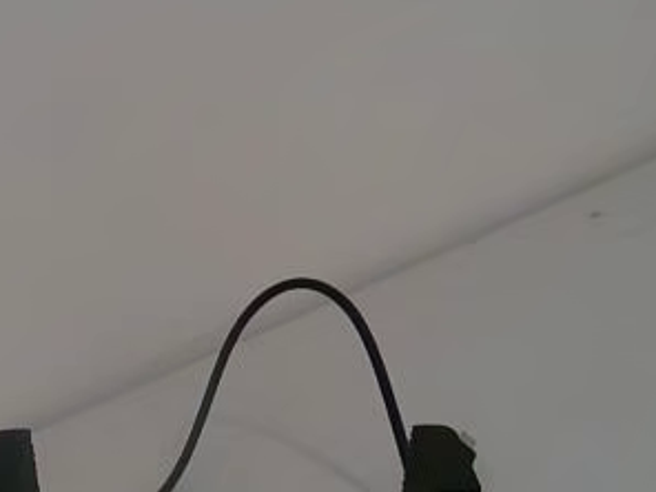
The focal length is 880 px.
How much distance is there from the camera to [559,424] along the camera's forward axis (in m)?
0.404

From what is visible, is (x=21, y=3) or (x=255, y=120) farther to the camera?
(x=255, y=120)

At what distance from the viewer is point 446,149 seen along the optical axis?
56.8cm

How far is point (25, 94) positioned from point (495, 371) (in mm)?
262

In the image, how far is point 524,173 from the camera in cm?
62.1

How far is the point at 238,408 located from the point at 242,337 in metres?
0.072

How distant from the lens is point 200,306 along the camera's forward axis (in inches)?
18.96

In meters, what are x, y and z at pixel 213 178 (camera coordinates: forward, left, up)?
(0.462, 0.061, 0.035)

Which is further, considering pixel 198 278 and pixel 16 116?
pixel 198 278

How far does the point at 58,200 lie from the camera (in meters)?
0.404

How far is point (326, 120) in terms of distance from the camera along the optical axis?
1.642 ft

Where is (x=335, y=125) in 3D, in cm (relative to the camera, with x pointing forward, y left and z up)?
(50.6, -0.3, 6.7)

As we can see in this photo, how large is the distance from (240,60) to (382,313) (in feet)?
0.546

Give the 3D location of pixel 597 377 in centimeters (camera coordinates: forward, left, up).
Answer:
(43.6, -12.7, -6.4)

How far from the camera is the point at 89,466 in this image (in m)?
0.395

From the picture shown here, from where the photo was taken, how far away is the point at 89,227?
41.9 centimetres

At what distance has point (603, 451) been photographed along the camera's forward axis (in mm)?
386

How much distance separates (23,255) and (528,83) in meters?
0.341

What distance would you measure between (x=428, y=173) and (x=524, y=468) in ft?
0.774

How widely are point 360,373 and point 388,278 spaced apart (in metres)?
0.111

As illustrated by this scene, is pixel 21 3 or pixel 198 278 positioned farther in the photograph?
pixel 198 278
